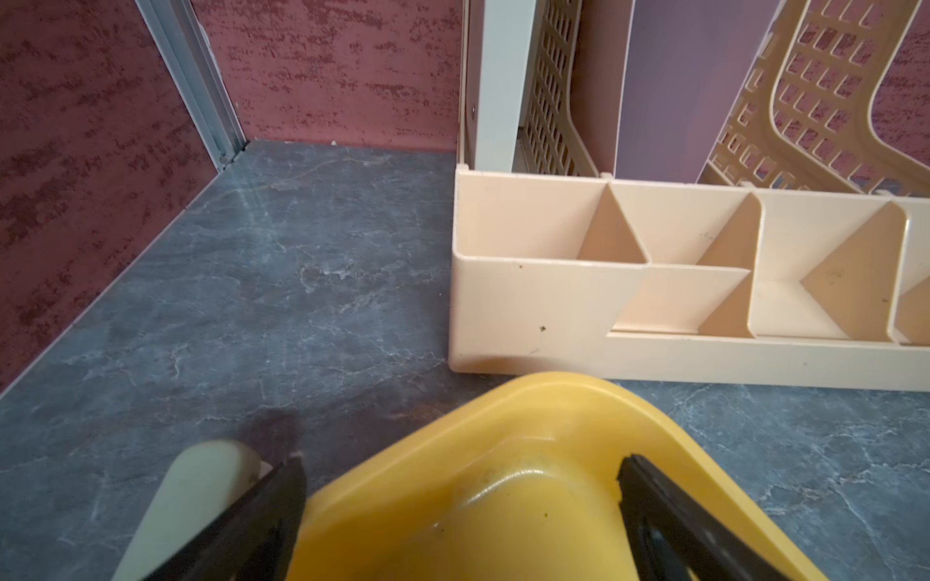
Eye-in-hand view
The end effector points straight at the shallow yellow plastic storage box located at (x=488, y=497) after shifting 0.013 m right and 0.068 m down.
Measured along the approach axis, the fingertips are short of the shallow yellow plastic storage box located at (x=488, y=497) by 0.036 m.
